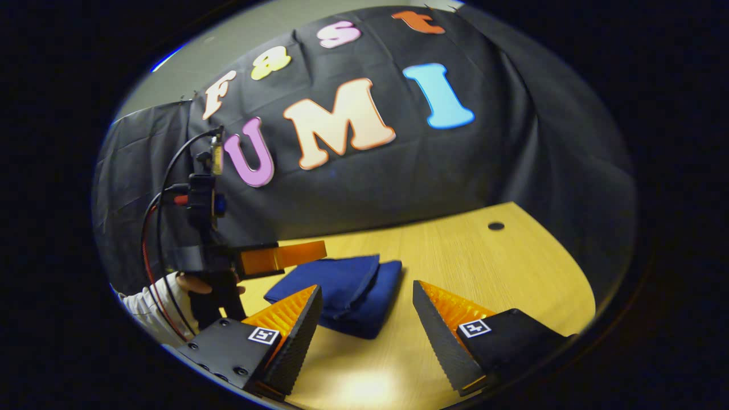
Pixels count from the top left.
[request] I'd like to know which is nearer the camera: the spot at pixel (468, 271) or the spot at pixel (311, 83).
[reply] spot at pixel (468, 271)
[request] Figure out whether the spot at pixel (409, 107) or the spot at pixel (245, 124) is nearer the camera.
[reply] spot at pixel (409, 107)
[request] How far does the spot at pixel (256, 322) lie from the point of view of this shot in centimeters?
[reply] 7.7
[request] Determine whether the spot at pixel (404, 232) is positioned at a distance of less than 120 cm from the camera. Write 1 for yes and 0 for no.
[reply] 1
[request] Give an estimate of the distance between the spot at pixel (256, 322) and the spot at pixel (404, 232). Use centimeters.
[reply] 57.9
